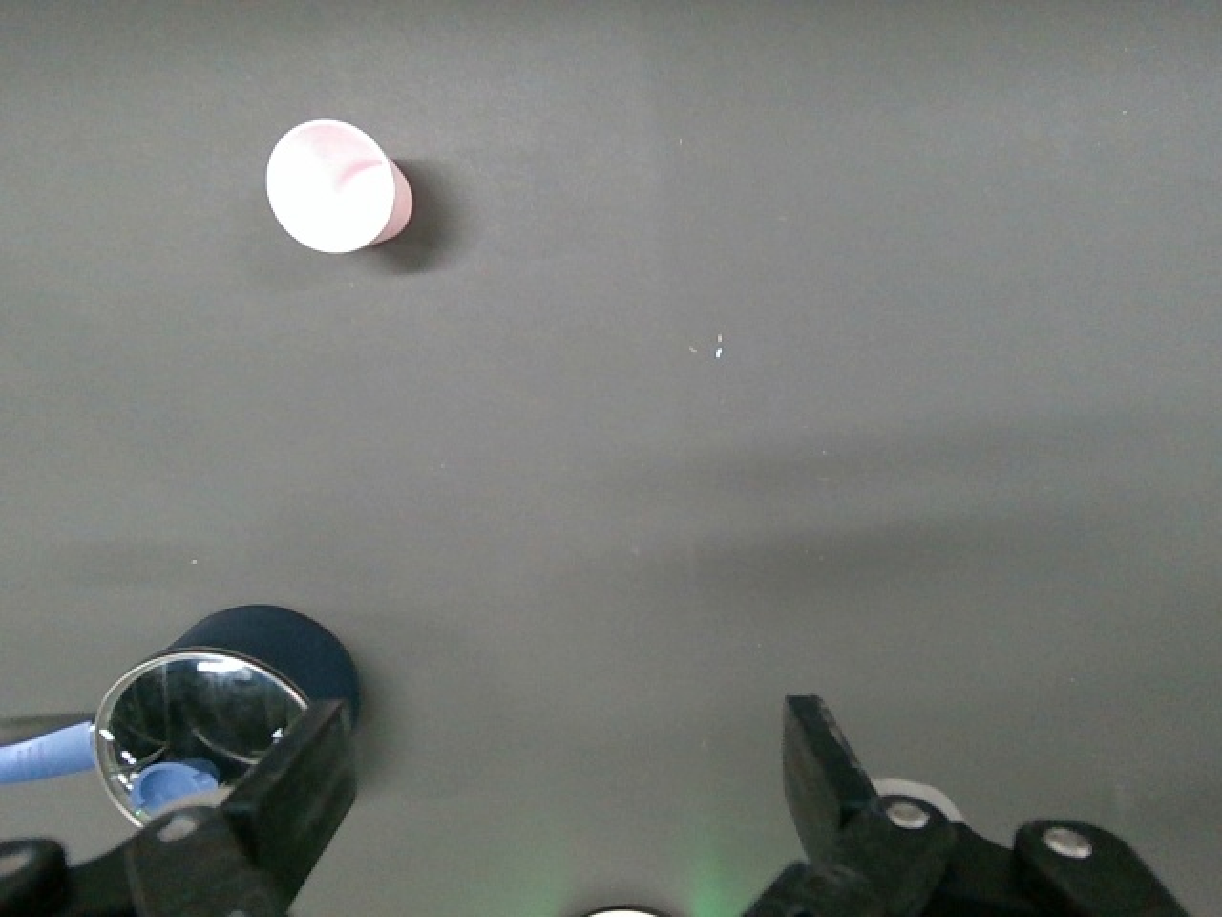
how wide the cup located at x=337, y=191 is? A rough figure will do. About 8 cm
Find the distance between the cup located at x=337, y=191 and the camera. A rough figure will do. About 47 cm
